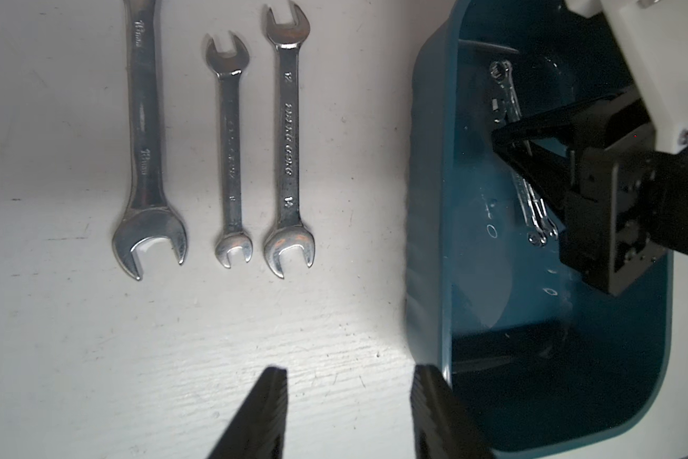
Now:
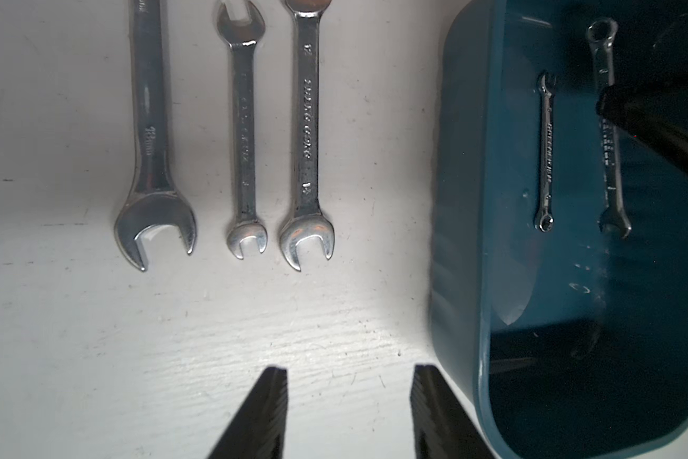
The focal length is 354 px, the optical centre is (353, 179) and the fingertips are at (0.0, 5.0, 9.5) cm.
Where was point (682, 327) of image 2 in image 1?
[638, 325]
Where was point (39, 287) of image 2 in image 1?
[43, 296]
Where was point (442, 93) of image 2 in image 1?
[412, 113]
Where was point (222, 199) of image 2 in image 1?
[211, 213]
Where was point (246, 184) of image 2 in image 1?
[233, 199]
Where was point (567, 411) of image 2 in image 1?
[537, 406]
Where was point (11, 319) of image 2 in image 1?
[16, 326]
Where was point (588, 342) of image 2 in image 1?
[558, 342]
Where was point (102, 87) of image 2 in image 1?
[102, 115]
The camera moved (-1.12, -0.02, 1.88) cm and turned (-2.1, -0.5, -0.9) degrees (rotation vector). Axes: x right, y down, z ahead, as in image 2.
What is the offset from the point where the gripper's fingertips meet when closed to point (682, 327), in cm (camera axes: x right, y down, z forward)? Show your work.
Match in image 1: (638, 325)
Lens distortion: small
Corrected for the turn = (638, 325) rotated by (2.1, 0.5, 0.9) degrees = (637, 315)
Shift in x = 637 − 682 = -45 px
Pixels from centre = 637 − 353 = 284 px
Depth = (focal length × move right − pixels from centre × move ahead) ÷ shift = (354 × (-1.12) − 284 × 1.88) ÷ (-45) = (-396.48 − 533.92) ÷ (-45) = -930.4 ÷ (-45) = 20.7 cm
Right of the camera ≈ 19.3 cm
Down from the camera ≈ 8.1 cm
Offset = (right, down, depth) − fingertips = (19.3, 8.1, 20.7) − (0.0, 5.0, 9.5) = (19.3, 3.1, 11.2) cm
Between the fingers? no
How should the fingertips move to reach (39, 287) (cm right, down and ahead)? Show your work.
Match in image 1: (43, 296)
Lens distortion: small
Corrected for the turn = (43, 296) rotated by (2.1, 0.5, 0.9) degrees = (50, 276)
Shift in x = 50 − 39 = 11 px
Pixels from centre = 50 − 353 = -303 px
Depth = (focal length × move right − pixels from centre × move ahead) ÷ shift = (354 × (-1.12) − (-303) × 1.88) ÷ 11 = (-396.48 − (-569.64)) ÷ 11 = 173.16 ÷ 11 = 15.7 cm
Right of the camera ≈ -14.0 cm
Down from the camera ≈ 4.5 cm
Offset = (right, down, depth) − fingertips = (-14.0, 4.5, 15.7) − (0.0, 5.0, 9.5) = (-14.0, -0.5, 6.2) cm
Between the fingers? no
